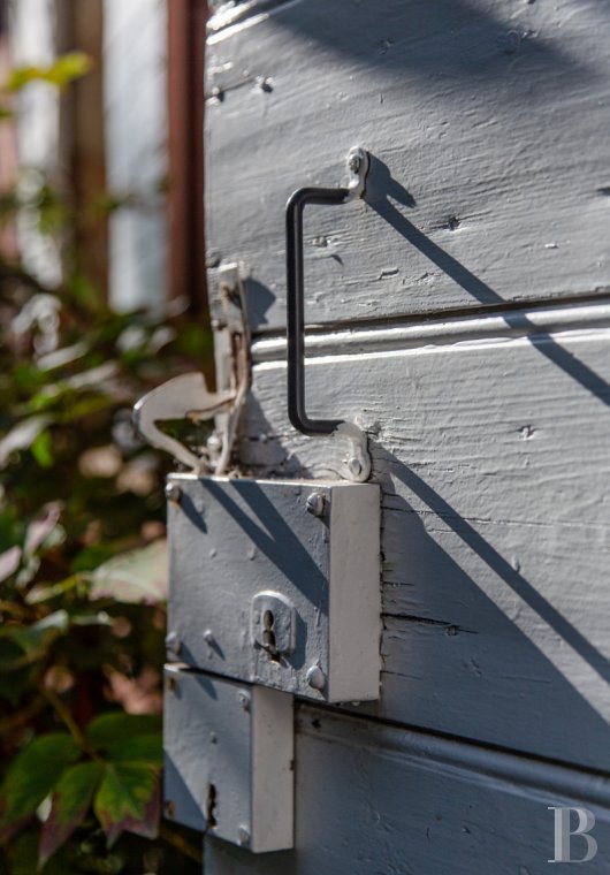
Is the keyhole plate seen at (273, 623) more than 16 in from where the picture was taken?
Yes
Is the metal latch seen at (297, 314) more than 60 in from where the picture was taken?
No
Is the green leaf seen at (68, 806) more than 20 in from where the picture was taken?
Yes
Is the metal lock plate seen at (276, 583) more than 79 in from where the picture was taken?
No
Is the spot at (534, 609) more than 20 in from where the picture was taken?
Yes
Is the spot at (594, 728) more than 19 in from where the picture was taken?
Yes
